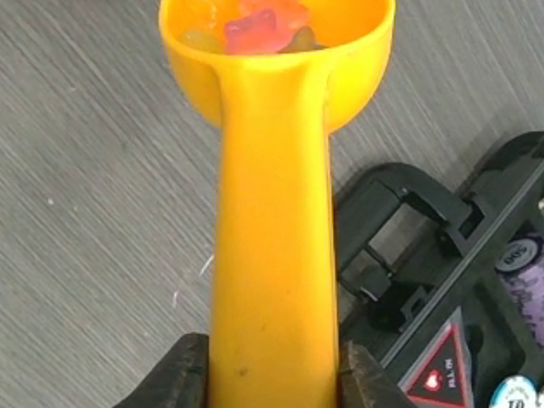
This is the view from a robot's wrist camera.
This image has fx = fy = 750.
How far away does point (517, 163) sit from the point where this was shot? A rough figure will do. Maybe 45 cm.
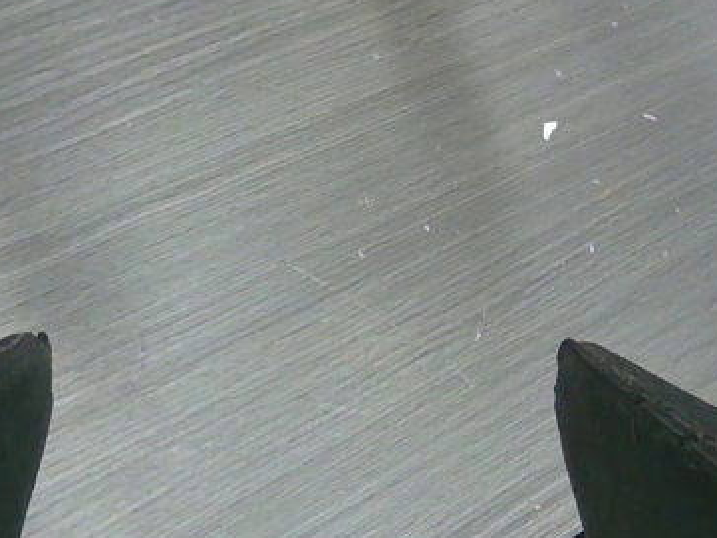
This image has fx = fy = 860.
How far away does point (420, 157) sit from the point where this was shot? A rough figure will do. Maybe 38 cm.
